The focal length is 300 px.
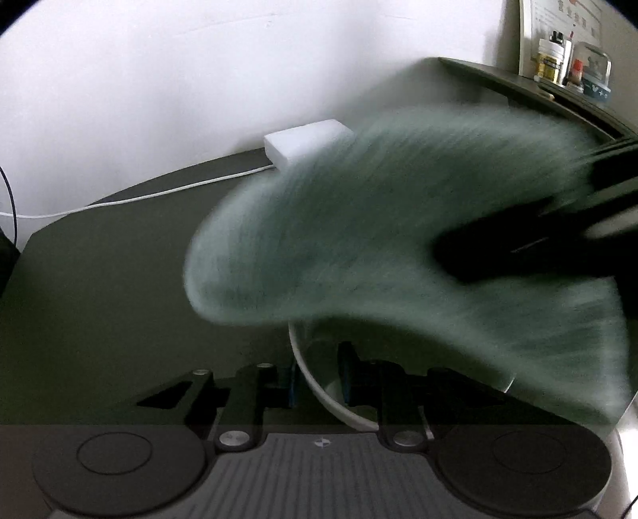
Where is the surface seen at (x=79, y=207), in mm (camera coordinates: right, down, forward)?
(-372, -85, 336)

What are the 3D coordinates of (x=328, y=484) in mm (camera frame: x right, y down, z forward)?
(1, 39, 41)

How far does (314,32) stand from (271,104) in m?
0.11

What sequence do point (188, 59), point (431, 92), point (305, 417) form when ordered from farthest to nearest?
point (431, 92)
point (188, 59)
point (305, 417)

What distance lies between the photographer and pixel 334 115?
381mm

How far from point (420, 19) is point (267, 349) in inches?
17.32

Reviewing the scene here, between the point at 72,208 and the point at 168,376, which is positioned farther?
the point at 72,208

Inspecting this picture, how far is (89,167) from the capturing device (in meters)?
0.31

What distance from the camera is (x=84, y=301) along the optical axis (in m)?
0.21

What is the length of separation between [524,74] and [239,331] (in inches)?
22.01

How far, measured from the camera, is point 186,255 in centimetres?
24.7

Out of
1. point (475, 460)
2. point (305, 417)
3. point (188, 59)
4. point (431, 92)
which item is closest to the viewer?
point (475, 460)

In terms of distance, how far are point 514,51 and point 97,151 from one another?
680 mm

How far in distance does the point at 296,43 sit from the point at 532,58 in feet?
1.29

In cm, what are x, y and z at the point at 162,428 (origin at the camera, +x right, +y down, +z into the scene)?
(-3.7, 3.8, 5.3)

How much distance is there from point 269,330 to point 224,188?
19.5cm

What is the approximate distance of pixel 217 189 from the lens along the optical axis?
0.32 metres

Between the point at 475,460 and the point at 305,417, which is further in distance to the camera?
the point at 305,417

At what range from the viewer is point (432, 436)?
0.176 ft

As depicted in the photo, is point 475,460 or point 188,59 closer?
point 475,460

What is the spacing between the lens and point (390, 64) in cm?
34.0

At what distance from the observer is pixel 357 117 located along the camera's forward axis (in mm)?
391

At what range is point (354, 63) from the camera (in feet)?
1.08
